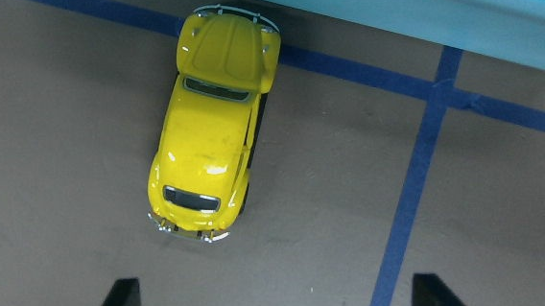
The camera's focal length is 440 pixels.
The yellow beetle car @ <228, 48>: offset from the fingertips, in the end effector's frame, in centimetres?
left by 1.7 cm / up by 8.9 cm / forward by 5.1 cm
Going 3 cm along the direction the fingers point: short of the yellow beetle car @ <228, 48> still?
yes
